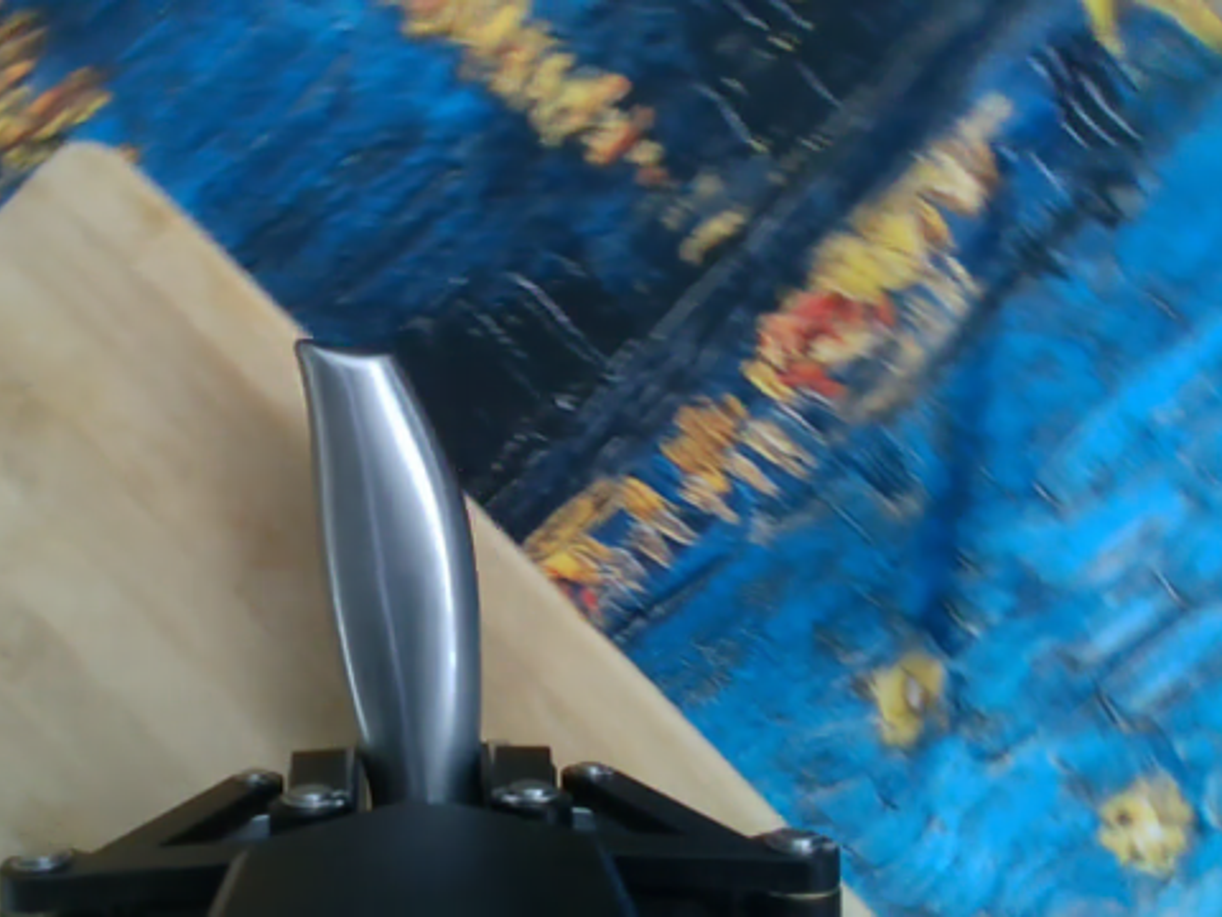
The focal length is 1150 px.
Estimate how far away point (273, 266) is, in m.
0.298
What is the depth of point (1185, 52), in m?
0.284
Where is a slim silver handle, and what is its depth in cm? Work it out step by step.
Location: (398, 551)
Edge pixels: (329, 579), (471, 561)
Apparent span = √((471 − 329)² + (579 − 561)²) = 143 px
Real span ≈ 2.1 cm
Depth = focal length × real span / apparent span = 1150 × 2.1 / 143 = 16.9 cm
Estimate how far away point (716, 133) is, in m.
0.291
